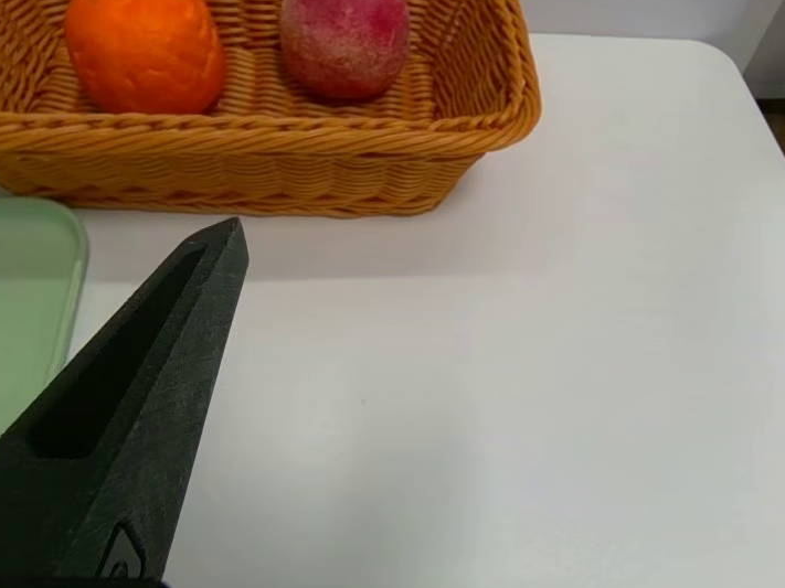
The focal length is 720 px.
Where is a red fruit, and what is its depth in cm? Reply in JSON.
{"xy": [343, 3], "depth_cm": 37.1}
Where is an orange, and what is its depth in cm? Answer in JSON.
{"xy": [142, 33], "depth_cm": 33.9}
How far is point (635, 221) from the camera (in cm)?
41.8
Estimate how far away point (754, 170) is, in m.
0.46
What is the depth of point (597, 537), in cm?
30.0
